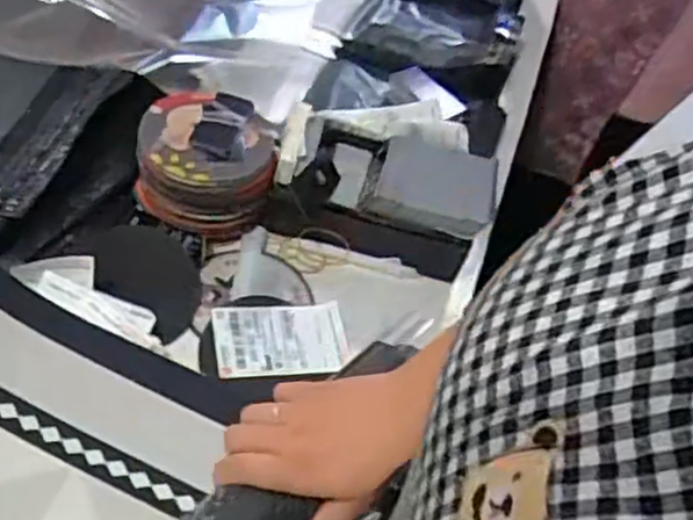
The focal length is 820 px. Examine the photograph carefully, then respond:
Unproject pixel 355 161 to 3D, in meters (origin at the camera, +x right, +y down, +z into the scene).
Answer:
(0.007, -0.108, 0.915)

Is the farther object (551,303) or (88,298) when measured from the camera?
(88,298)

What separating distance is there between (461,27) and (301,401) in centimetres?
72.9

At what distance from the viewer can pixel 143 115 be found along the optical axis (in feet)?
2.752

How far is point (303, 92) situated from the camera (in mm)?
1057

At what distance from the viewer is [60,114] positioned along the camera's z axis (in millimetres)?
891

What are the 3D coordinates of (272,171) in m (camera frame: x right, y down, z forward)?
(-0.079, -0.092, 0.847)

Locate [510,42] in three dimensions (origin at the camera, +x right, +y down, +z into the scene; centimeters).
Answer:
(21.9, -30.1, 118.1)

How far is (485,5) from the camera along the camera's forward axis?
119.1 cm

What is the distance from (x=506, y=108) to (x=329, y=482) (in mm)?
708

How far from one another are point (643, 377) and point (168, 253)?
662 mm

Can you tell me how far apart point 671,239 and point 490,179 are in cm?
61.5

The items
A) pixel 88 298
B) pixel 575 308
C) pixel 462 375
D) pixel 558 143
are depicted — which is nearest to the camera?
pixel 575 308

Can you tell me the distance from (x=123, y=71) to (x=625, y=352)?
2.586ft

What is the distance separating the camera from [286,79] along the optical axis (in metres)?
1.051

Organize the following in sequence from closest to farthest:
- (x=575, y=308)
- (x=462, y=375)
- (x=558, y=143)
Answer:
1. (x=575, y=308)
2. (x=462, y=375)
3. (x=558, y=143)

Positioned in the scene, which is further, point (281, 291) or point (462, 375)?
point (281, 291)

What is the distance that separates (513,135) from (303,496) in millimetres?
710

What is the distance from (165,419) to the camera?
25.55 inches

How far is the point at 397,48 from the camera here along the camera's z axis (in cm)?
112.6

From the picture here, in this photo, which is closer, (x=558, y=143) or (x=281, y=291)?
(x=281, y=291)

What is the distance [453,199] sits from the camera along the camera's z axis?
2.798 ft

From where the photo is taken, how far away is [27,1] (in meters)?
1.003
